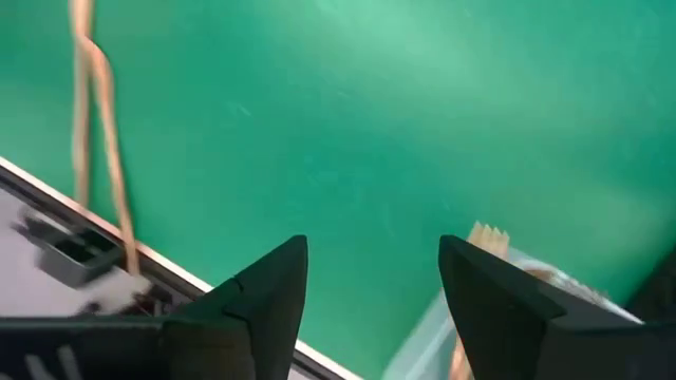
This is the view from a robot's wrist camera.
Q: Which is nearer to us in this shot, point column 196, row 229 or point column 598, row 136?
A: Point column 598, row 136
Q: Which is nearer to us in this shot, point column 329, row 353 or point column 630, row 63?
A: Point column 630, row 63
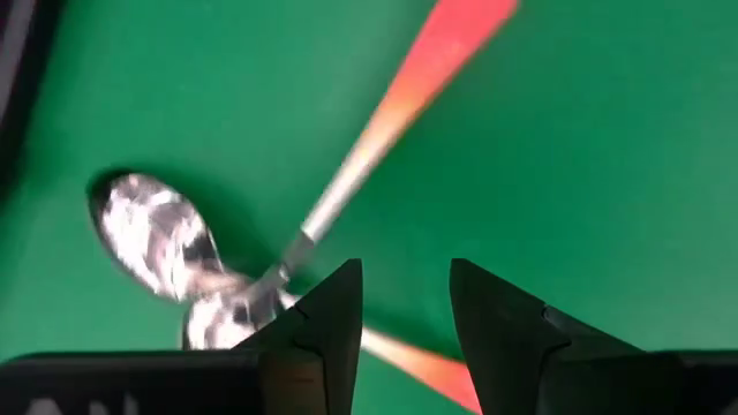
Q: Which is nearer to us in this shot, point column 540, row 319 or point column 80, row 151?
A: Point column 540, row 319
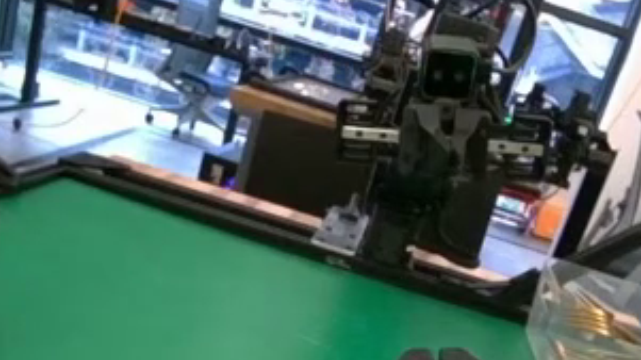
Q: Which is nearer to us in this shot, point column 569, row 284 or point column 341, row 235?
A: Point column 569, row 284
